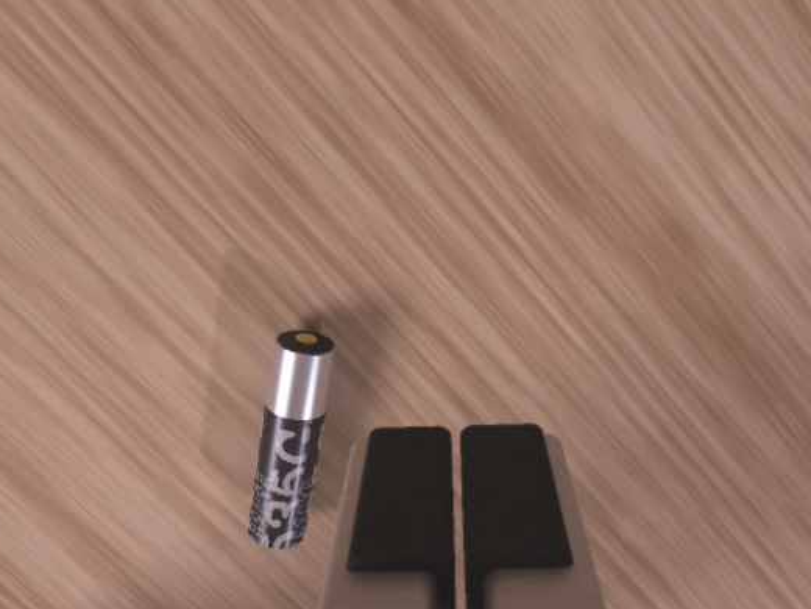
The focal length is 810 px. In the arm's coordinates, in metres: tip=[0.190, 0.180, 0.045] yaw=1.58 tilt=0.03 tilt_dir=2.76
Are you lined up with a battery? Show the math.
Battery: pixel (290, 438)
Spot straight below the gripper: (444, 223)
Error right in the image ≈ -0.047 m
Error up in the image ≈ -0.059 m
Image right, in the arm's axes = (cos(yaw), sin(yaw)) = (cos(1.58), sin(1.58)) = (-0.009, 1.000)
Image up, in the arm's axes = (-sin(yaw), cos(yaw)) = (-1.000, -0.009)
Move = error right * image right + error up * image up = -0.047 * (-0.009, 1.000) + (-0.059) * (-1.000, -0.009) = (0.059, -0.046) m
New position = tip + move = (0.190, 0.180) + (0.059, -0.046) = (0.249, 0.134) m
Length of the move = sqrt(0.059^2 + (-0.046)^2) = 0.075 m
Lined up (within 0.02 m)? 0.075 >= 0.02, so no
